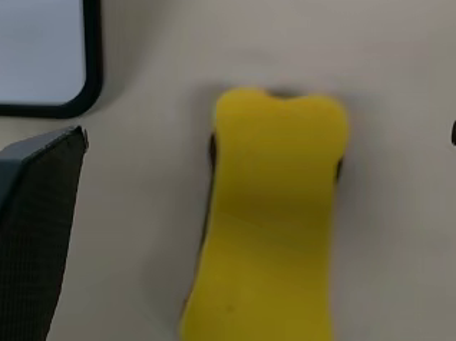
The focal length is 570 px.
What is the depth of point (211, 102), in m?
0.155
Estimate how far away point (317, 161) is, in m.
0.143
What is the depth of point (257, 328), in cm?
13.8
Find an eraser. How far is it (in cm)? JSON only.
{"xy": [267, 232], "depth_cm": 14.1}
